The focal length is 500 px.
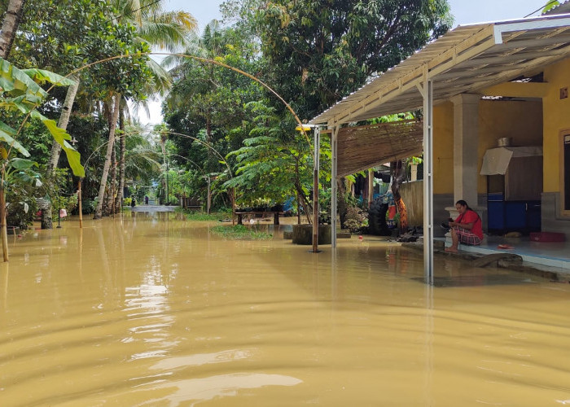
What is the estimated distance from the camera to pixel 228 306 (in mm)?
5035

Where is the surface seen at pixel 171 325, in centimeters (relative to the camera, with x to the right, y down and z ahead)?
(-99, 106, 436)

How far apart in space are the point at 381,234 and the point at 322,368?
11328mm

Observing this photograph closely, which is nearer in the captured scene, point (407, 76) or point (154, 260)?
point (407, 76)

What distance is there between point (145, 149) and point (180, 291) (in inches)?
1460

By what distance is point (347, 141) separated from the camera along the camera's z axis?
1060 cm

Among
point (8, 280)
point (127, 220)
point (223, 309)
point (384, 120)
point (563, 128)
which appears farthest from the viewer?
point (127, 220)

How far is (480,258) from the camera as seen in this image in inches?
299

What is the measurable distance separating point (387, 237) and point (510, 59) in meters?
7.58

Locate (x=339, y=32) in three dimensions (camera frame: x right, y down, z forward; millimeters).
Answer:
(1619, -5050, 14680)

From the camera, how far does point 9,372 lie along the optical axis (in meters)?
3.21

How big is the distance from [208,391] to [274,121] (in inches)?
572

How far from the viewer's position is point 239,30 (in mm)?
26531

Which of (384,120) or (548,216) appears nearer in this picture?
(548,216)

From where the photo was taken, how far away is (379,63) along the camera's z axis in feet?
48.3

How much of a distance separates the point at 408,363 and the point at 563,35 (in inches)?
186

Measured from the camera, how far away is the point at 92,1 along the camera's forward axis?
11.1m

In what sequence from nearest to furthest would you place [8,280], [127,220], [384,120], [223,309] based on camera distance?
[223,309]
[8,280]
[384,120]
[127,220]

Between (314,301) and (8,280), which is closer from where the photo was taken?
(314,301)

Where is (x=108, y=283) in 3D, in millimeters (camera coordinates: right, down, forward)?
(-2272, 1034, 6422)

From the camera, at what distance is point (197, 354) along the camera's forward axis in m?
3.55

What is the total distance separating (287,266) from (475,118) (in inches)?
185

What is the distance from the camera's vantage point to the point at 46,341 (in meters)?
3.88
